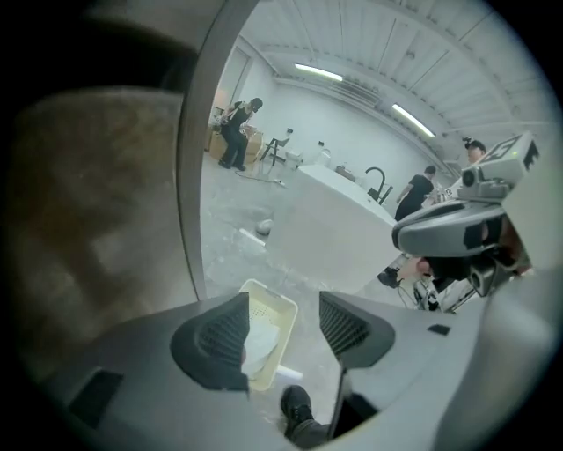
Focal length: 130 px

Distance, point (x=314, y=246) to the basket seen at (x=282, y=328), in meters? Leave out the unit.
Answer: 0.461
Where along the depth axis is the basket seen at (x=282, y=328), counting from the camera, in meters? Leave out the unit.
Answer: 0.492
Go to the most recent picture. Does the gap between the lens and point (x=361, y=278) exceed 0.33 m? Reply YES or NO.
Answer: YES
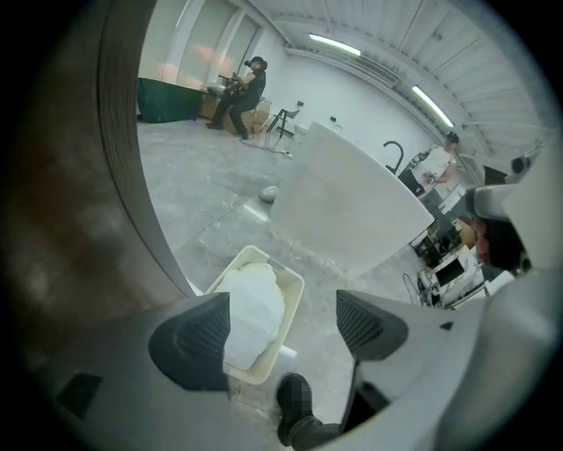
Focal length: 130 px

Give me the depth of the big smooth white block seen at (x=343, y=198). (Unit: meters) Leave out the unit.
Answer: 0.577
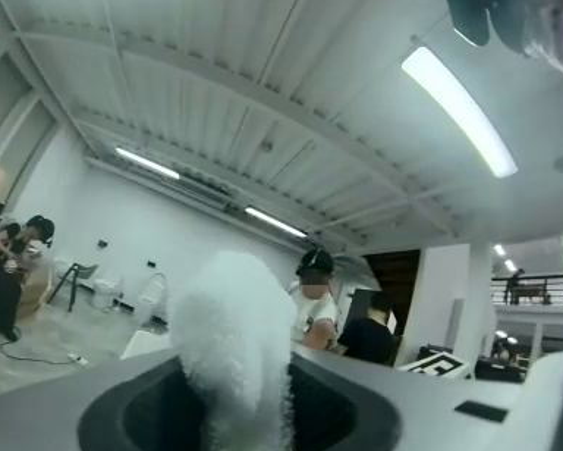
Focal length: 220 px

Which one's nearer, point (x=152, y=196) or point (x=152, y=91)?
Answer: point (x=152, y=91)
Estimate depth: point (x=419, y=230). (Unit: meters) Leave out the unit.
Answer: 2.987
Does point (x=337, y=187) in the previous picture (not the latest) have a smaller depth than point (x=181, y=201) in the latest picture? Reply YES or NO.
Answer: YES
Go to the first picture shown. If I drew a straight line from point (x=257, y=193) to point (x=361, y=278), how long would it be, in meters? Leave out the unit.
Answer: 1.367
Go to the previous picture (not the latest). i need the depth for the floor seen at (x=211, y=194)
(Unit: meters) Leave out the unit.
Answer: 0.745
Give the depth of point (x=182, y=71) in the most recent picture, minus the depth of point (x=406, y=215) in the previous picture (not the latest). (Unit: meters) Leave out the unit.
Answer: 0.994
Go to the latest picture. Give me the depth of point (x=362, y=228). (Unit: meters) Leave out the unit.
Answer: 3.777
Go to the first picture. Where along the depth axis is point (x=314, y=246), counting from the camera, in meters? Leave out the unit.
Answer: 0.768
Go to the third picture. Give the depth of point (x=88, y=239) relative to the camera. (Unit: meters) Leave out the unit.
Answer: 3.308
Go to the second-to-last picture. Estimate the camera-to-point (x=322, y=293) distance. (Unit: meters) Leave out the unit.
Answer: 0.624
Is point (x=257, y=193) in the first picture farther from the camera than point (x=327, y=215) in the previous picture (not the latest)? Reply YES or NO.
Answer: YES
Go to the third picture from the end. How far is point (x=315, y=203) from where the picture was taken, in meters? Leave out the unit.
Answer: 0.649
